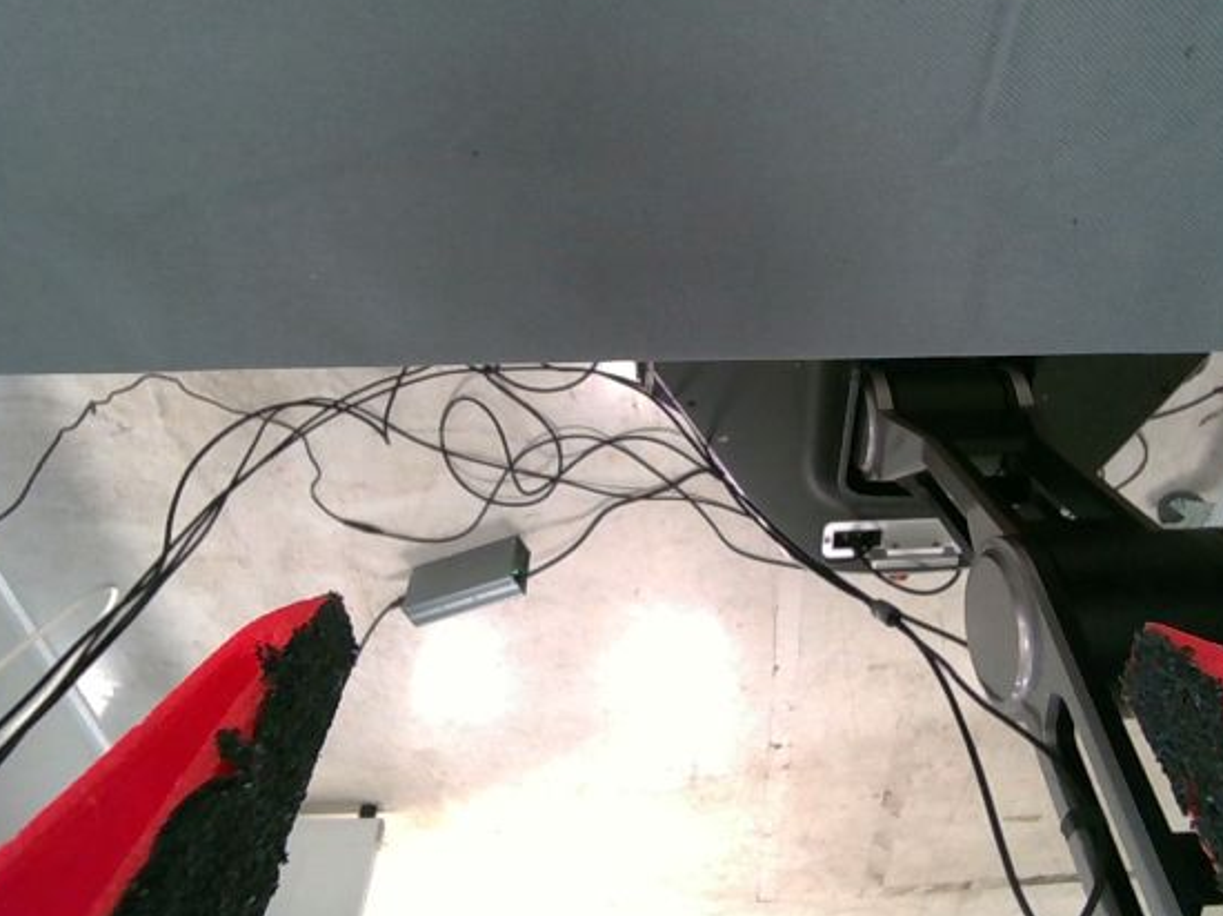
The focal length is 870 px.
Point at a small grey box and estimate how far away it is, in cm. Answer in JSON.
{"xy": [492, 572], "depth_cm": 141.1}
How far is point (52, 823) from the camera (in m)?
0.061
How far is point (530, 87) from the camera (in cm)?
20.4
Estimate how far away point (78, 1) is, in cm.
18.9
